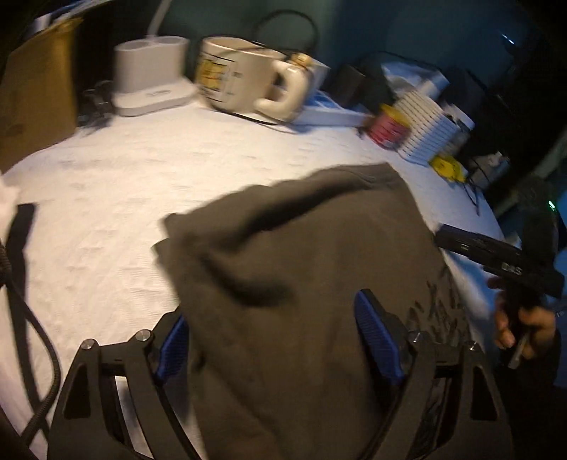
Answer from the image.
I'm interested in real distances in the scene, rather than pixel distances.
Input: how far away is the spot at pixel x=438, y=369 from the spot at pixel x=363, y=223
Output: Around 12 centimeters
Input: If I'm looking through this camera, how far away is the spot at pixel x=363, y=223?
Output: Around 16 centimeters
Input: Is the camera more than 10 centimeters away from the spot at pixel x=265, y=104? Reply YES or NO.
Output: YES
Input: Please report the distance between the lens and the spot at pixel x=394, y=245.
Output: Around 16 centimeters
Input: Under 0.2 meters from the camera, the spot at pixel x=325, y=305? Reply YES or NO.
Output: YES
